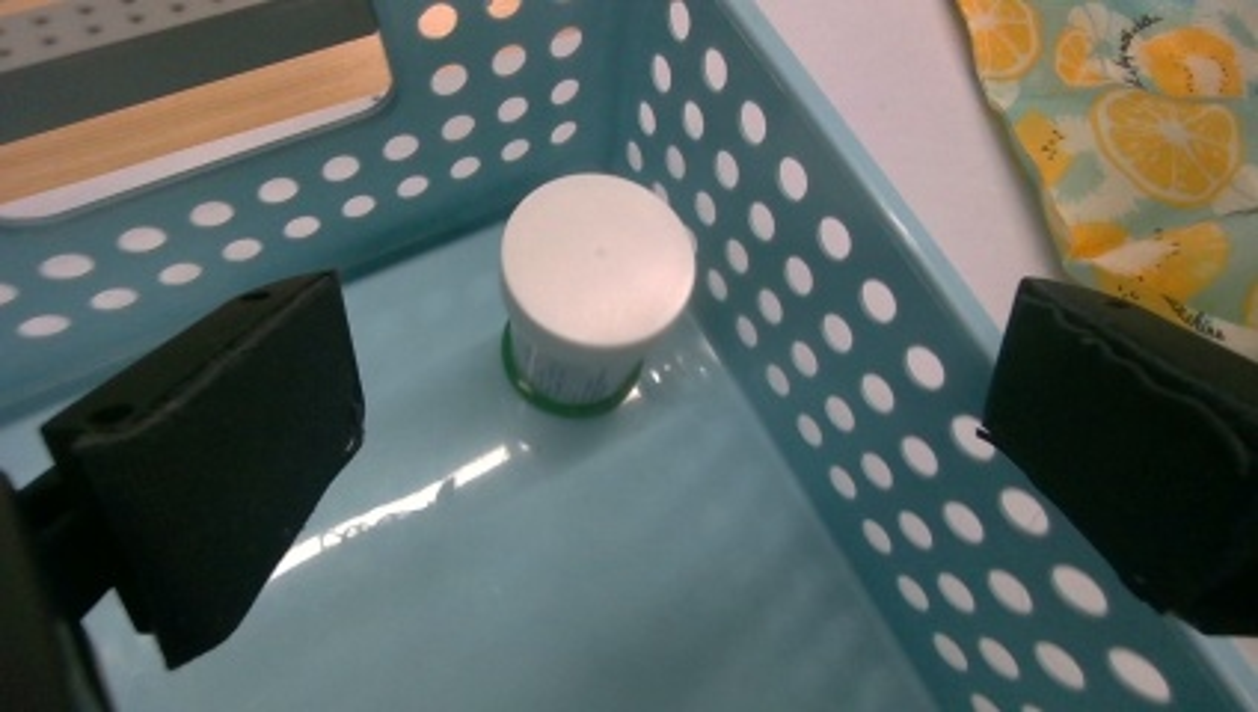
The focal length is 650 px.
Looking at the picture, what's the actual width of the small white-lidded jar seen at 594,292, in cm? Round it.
Around 4 cm.
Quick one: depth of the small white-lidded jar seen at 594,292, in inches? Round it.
Around 5 in.
